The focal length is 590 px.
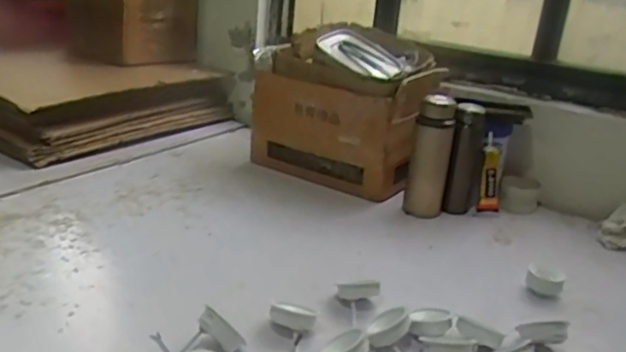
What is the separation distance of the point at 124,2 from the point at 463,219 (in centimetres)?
101.3

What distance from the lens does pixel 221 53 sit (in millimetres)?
1758

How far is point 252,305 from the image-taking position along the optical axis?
2.784 ft

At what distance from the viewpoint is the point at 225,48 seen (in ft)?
5.731

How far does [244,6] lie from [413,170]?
77.0 cm

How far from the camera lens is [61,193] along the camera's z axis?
1135 millimetres

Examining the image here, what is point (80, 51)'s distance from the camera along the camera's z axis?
1.583 m

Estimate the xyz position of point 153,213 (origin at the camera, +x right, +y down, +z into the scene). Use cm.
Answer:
(-30.2, 7.1, 111.2)

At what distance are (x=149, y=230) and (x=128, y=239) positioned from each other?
0.048 m

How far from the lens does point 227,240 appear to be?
40.74 inches

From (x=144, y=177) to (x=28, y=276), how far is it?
458mm

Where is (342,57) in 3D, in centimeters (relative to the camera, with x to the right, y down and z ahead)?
(6.4, -25.6, 126.9)

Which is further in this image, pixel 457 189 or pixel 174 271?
pixel 457 189

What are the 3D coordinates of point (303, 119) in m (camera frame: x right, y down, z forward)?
(-0.022, -0.128, 1.323)

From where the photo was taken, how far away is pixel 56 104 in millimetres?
1289

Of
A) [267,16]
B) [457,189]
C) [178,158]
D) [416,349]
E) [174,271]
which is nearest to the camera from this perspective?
[416,349]

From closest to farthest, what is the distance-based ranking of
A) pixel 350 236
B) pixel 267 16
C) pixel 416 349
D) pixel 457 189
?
1. pixel 416 349
2. pixel 350 236
3. pixel 457 189
4. pixel 267 16

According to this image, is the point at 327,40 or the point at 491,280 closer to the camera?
the point at 491,280

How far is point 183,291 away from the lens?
86.6 centimetres

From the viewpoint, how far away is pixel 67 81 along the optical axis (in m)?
1.430

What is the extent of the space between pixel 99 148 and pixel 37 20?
63.1 centimetres

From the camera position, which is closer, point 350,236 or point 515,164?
point 350,236

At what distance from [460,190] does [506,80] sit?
1.280 ft
